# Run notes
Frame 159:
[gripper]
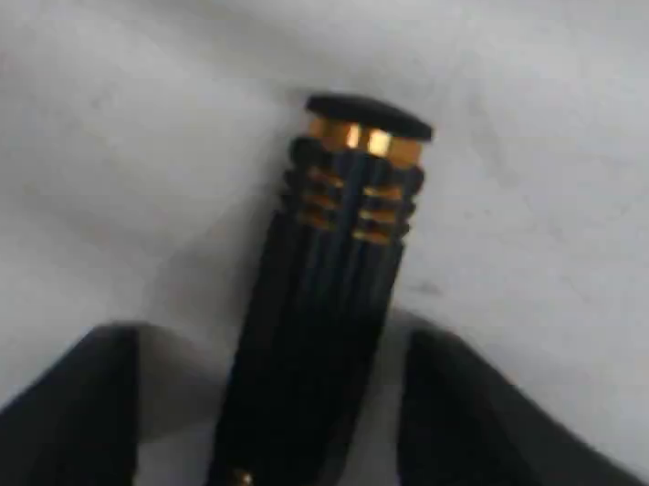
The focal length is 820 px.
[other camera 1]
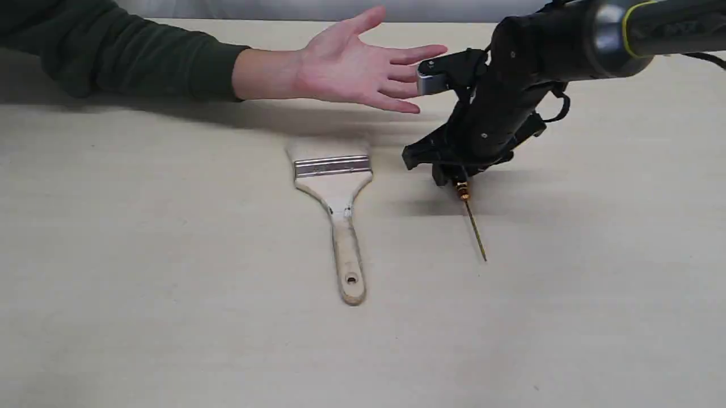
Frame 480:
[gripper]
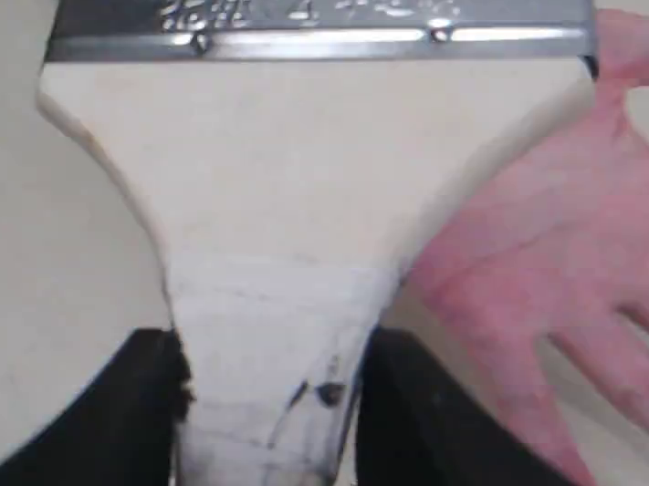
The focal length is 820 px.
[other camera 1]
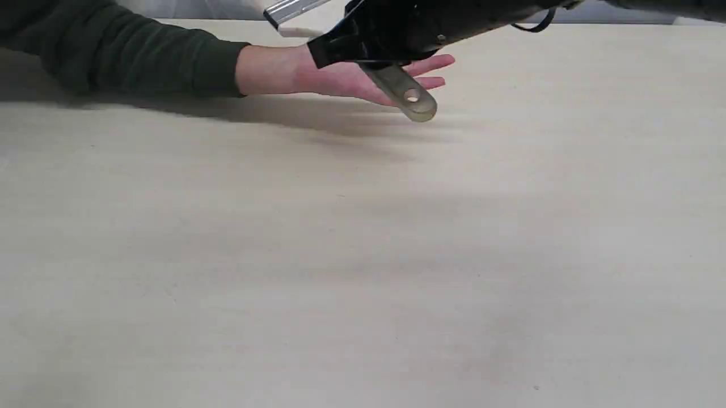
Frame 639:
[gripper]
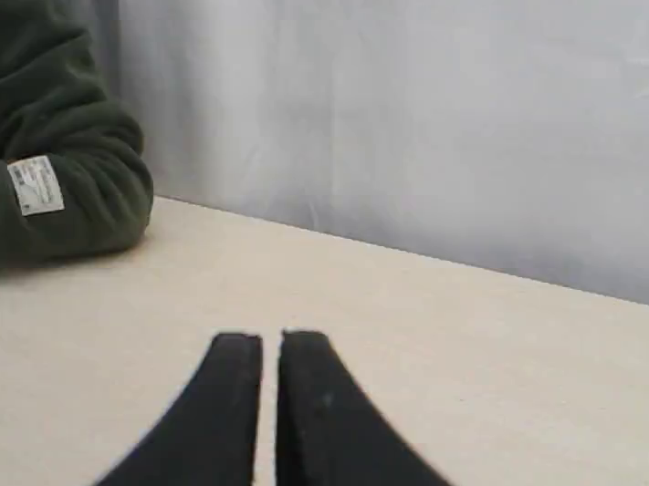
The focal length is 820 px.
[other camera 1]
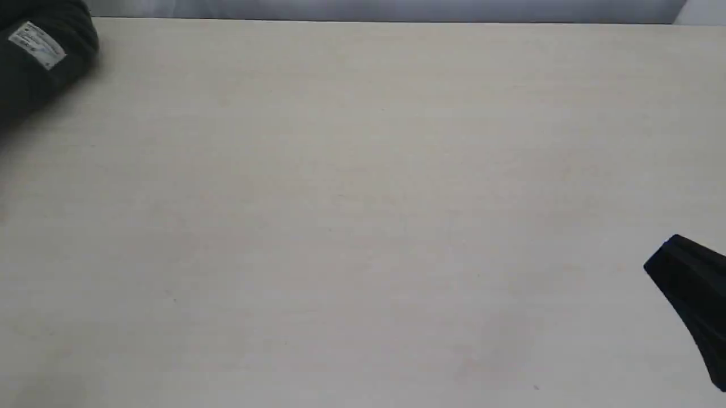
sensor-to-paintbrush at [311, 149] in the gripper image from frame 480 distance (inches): 4.8
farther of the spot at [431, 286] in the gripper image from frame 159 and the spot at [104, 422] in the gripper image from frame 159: spot at [431, 286] in the gripper image from frame 159
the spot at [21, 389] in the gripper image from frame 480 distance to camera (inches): 12.5
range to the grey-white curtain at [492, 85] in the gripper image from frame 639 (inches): 27.4
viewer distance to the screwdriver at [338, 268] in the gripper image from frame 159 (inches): 4.2
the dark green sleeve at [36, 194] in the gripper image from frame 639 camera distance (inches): 25.8
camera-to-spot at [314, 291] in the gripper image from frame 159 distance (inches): 4.2
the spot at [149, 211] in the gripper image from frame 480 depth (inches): 4.8
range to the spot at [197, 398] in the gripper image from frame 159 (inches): 4.8
